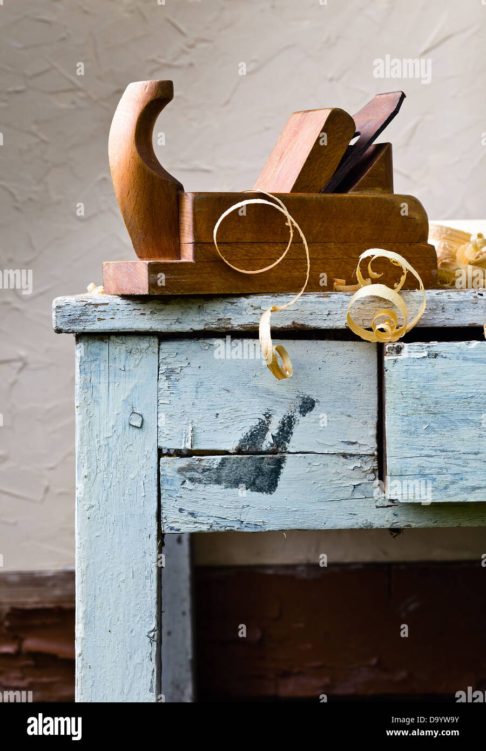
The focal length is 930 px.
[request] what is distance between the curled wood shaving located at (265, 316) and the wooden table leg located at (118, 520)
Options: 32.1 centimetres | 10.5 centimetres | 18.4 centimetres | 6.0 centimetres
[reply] 18.4 centimetres
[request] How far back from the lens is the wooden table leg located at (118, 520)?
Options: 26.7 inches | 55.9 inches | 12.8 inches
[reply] 26.7 inches
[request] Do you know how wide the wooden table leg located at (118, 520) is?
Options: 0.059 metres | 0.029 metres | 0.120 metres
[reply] 0.059 metres
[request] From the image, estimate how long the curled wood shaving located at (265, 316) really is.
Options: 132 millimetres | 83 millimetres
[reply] 132 millimetres
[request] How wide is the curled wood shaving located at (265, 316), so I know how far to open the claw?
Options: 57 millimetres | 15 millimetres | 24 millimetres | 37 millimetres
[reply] 57 millimetres
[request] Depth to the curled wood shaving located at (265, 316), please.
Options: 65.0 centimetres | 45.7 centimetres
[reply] 65.0 centimetres
